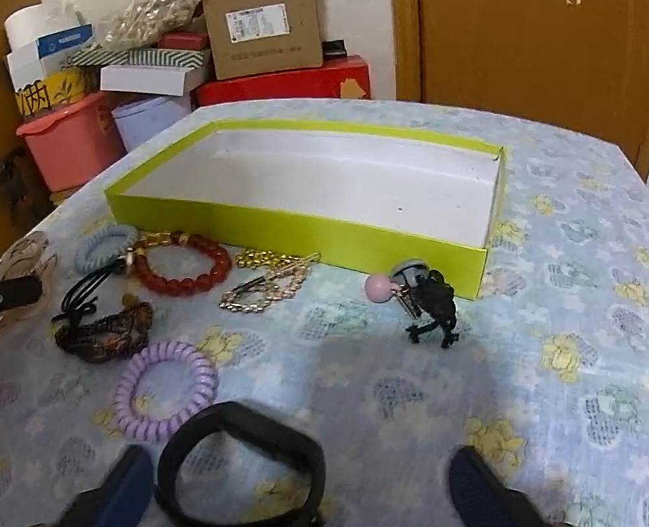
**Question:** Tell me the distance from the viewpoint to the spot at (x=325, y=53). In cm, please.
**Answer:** I'd say 94.1 centimetres.

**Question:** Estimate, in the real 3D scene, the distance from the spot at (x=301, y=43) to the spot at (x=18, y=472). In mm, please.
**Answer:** They're about 915 millimetres apart.

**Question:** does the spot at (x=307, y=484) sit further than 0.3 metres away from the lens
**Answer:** No

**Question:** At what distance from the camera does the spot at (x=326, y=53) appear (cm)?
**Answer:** 94.1 centimetres, roughly.

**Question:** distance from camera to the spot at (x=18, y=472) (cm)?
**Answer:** The depth is 13.4 centimetres.

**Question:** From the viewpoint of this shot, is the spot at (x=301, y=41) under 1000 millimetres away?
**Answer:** Yes

